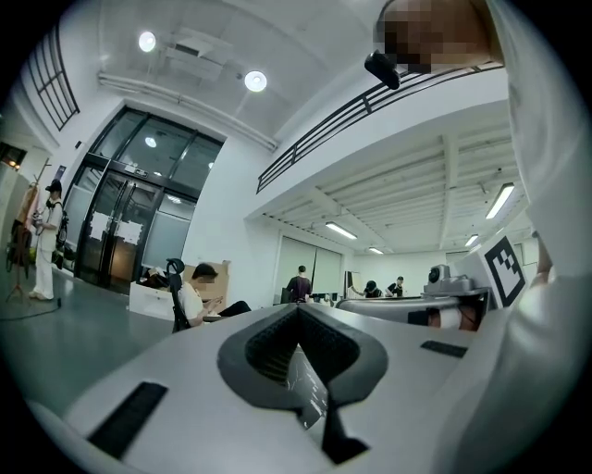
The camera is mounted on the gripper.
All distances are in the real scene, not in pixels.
How distant is the spot at pixel 256,191 from the spot at pixel 180,154?

2.41 m

Distance of the spot at pixel 185,327 from camera < 0.5 m?

no

How far apart, point to point, are the spot at pixel 251,204 and the spot at pixel 397,226?

3.80 m

Can you estimate how far the spot at pixel 258,235 is from the spot at pixel 185,327?

2.90 m

What distance is the spot at pixel 258,235 from the camera at?

3.70 m

